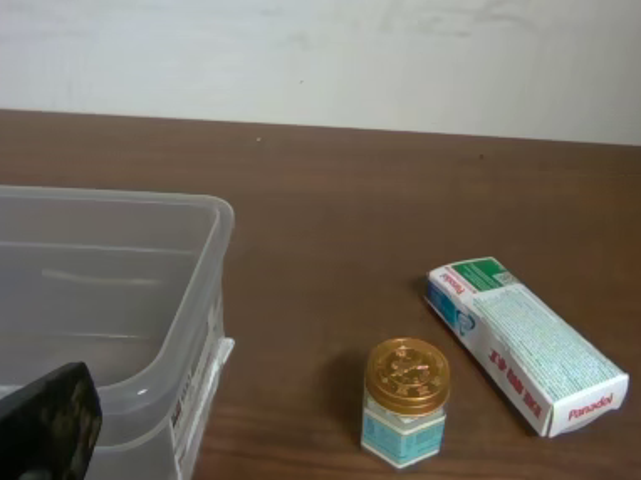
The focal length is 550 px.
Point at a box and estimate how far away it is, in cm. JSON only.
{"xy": [562, 385], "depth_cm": 27.3}
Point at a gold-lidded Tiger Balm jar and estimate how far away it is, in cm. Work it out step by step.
Position in the image: (406, 373)
Edge pixels: (365, 400), (445, 405)
Span in the image = sqrt((445 - 365)**2 + (405 - 400)**2) = 80 px
Actual span ~ 3.7 cm
Depth = focal length * actual span / span in the image = 550 * 3.7 / 80 = 25.4 cm
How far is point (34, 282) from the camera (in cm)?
30.8
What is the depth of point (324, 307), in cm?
36.4
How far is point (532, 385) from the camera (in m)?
0.276
